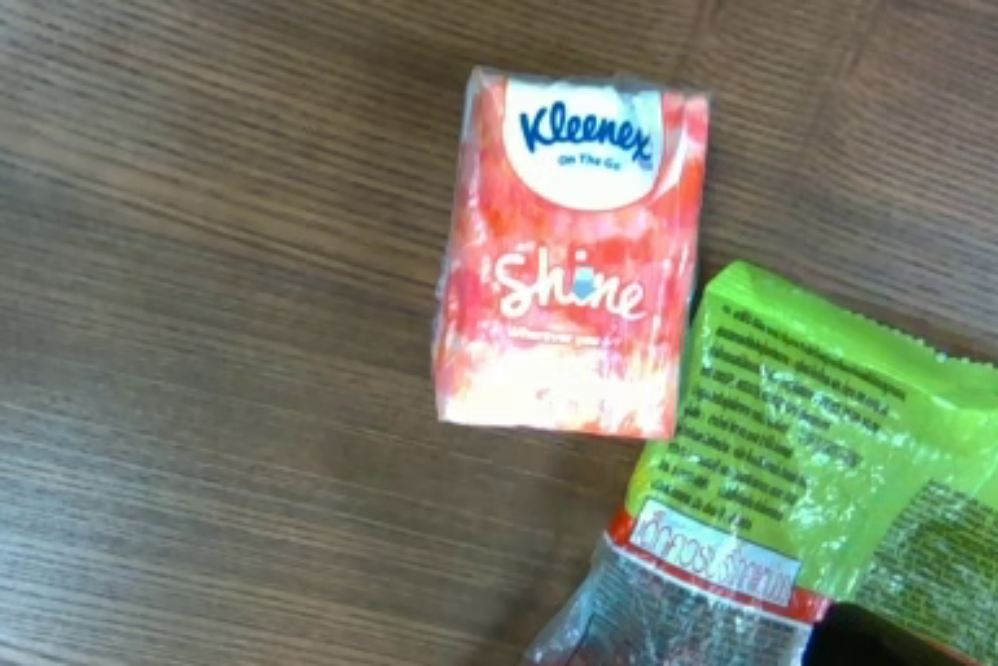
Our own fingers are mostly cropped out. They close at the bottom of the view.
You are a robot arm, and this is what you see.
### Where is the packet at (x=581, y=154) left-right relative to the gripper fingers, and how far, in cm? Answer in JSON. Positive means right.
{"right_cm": 3.9}

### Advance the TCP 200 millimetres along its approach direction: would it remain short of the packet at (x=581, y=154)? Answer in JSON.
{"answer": false}

